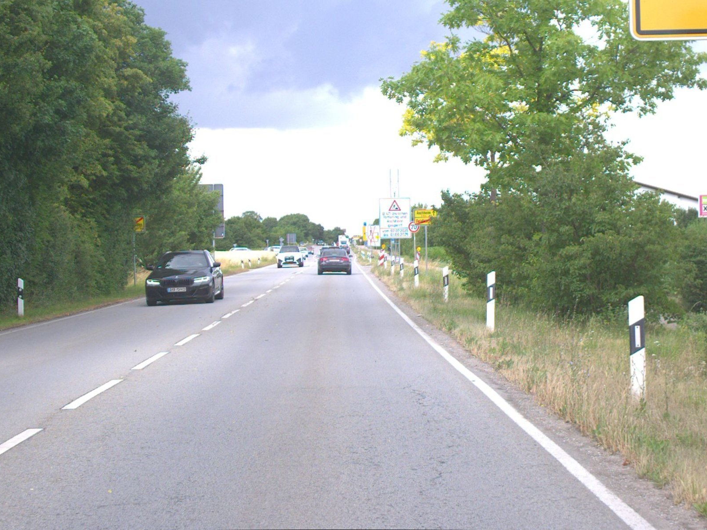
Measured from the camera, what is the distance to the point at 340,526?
814 centimetres

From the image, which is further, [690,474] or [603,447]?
[603,447]

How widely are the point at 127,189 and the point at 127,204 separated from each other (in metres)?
1.22

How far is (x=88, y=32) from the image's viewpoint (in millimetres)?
33817

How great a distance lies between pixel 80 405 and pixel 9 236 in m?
21.4

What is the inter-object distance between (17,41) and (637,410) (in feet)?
64.9

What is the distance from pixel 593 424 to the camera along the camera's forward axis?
11.9 metres

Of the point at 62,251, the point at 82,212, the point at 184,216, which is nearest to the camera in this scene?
the point at 62,251

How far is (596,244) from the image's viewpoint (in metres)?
23.5

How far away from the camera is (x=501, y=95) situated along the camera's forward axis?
2574 centimetres

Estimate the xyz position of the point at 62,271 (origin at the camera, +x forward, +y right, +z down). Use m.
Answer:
(40.86, -7.86, 0.17)

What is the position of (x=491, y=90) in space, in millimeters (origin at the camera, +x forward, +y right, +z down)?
(26189, 2379, -3002)

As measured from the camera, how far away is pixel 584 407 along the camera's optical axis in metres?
12.5

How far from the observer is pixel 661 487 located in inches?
364

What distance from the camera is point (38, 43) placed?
3006cm

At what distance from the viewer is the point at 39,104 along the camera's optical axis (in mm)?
29944

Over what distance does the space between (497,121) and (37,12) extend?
9.18 metres

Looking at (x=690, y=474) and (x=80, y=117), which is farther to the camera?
(x=80, y=117)

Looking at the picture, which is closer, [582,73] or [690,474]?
[690,474]

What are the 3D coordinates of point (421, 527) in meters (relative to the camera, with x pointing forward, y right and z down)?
(8.16, 0.37, 1.41)

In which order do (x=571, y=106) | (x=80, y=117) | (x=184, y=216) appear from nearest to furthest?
1. (x=571, y=106)
2. (x=80, y=117)
3. (x=184, y=216)

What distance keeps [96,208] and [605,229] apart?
82.4 feet

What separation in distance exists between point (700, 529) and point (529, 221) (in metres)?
21.8
